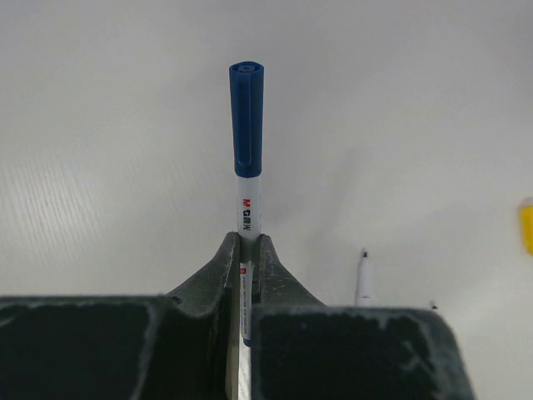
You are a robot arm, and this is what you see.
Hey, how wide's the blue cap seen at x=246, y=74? 1.0cm.
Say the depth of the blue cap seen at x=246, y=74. 10.8cm.
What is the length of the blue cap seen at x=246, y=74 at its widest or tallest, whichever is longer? 4.1cm.
